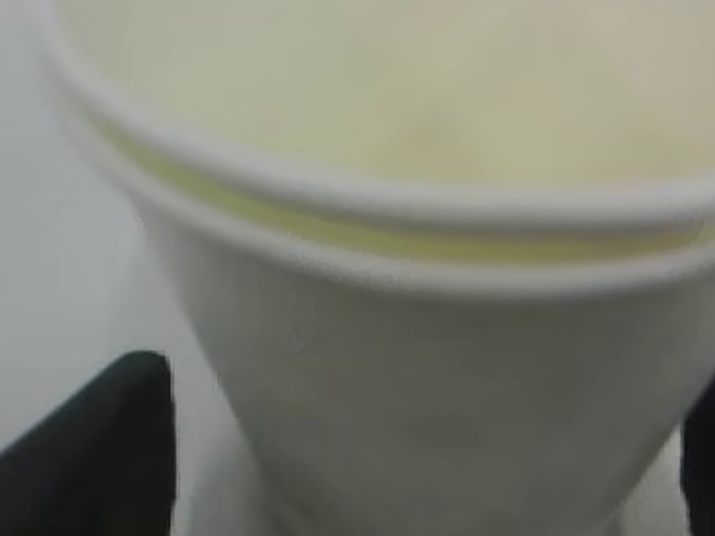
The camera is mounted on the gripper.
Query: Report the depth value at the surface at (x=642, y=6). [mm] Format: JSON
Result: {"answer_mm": 118}
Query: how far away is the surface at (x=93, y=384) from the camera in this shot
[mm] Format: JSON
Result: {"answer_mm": 110}
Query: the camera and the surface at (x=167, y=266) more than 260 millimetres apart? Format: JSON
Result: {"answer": false}
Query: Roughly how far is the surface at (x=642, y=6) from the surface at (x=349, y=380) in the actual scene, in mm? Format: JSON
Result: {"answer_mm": 69}
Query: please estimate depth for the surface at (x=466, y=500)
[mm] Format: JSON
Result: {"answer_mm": 97}
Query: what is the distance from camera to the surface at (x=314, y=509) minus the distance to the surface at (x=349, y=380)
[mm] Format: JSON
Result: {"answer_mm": 35}
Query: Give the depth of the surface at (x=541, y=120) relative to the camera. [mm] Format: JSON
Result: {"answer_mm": 132}
